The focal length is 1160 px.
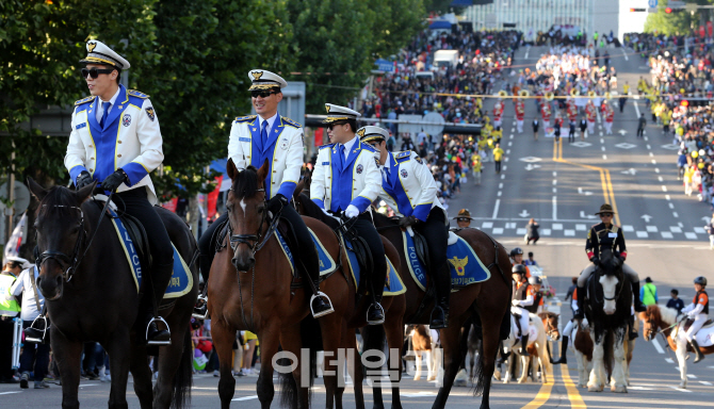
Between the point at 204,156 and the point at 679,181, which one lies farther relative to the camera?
the point at 679,181

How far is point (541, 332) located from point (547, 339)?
169 centimetres

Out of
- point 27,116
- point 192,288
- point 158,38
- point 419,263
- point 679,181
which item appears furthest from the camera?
point 679,181

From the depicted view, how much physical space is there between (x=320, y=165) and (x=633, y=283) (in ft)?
30.2

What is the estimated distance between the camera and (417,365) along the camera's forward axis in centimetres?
2239

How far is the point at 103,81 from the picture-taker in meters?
9.70

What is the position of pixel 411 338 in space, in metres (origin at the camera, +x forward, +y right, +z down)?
(22.80, 1.08, 2.62)

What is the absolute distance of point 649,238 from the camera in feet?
189

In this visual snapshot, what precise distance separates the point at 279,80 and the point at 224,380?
2925 mm

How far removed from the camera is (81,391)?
16125mm

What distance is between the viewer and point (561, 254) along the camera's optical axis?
52906 mm

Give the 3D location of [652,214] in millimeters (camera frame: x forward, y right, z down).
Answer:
(64000, 16284, 557)

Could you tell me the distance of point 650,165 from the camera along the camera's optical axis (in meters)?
77.2

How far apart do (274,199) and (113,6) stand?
15367 mm

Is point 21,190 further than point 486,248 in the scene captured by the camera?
Yes

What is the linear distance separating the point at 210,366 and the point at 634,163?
58920mm

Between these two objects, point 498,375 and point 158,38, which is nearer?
point 498,375

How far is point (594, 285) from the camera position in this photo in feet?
64.2

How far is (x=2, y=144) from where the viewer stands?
74.9 feet

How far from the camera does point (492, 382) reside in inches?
821

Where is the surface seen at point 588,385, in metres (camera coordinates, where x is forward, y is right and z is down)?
(19.36, 3.86, 3.01)

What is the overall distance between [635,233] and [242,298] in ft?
169

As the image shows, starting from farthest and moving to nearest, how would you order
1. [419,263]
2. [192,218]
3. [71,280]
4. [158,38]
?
[192,218] → [158,38] → [419,263] → [71,280]
